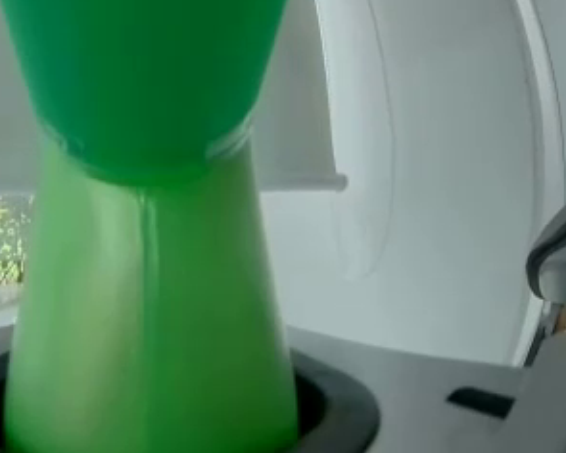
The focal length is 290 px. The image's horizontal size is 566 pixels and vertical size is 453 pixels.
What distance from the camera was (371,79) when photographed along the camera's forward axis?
33.6 centimetres

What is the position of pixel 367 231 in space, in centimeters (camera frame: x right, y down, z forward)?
(10.1, 0.7, 37.7)

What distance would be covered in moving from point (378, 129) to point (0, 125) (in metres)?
0.38

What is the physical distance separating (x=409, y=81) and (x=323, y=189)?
15.0cm

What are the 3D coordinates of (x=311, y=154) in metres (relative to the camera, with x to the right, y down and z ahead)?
(0.033, -0.076, 0.321)

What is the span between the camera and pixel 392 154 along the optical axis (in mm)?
340

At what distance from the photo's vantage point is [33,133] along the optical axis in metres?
0.14

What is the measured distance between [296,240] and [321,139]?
174 mm

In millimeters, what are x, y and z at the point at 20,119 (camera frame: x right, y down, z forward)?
(-177, -73, 135)

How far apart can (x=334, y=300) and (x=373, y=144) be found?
204 mm

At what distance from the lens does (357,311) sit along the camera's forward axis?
394mm

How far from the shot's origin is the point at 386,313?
1.202 feet

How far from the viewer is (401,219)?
34.5cm

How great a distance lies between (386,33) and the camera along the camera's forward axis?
0.31m

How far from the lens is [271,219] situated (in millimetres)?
489

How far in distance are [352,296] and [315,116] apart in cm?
22.6

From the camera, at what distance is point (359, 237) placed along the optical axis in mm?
385
